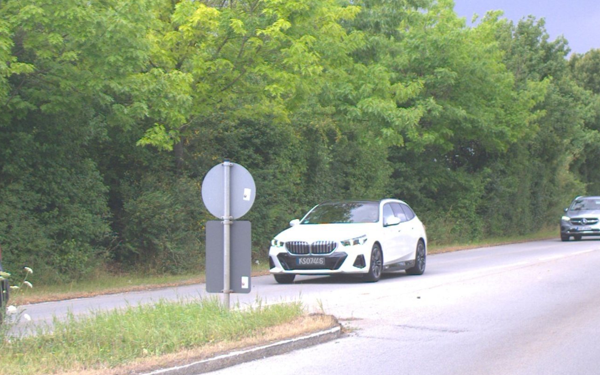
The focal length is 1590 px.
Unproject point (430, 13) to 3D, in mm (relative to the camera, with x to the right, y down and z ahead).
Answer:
(4204, -5589, 51644)

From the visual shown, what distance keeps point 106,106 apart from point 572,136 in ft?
112

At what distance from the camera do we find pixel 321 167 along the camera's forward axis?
134 feet

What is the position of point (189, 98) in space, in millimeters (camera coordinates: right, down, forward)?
(-1955, -1561, 28106)

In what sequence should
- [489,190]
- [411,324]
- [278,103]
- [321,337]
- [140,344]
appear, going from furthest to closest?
[489,190] → [278,103] → [411,324] → [321,337] → [140,344]

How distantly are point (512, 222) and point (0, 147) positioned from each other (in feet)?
114

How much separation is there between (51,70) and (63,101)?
628mm

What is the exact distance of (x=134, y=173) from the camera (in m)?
34.8

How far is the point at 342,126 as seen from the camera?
40.4m

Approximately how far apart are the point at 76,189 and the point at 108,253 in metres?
1.76

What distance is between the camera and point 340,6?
35410mm

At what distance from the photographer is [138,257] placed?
32.9 meters

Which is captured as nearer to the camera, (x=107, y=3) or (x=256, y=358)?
(x=256, y=358)

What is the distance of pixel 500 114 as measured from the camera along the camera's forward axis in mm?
53049

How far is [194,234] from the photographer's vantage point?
107 feet

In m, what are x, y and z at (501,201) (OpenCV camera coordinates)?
(7.05, 0.49, 55.99)

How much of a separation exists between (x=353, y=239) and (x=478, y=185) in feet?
88.1

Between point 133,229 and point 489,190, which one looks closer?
point 133,229

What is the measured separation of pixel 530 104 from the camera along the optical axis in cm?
5482

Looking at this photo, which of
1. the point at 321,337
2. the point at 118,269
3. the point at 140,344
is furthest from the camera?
the point at 118,269

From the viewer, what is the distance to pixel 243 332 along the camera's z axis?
14.9m

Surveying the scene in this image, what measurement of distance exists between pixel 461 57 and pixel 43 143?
25.7 metres
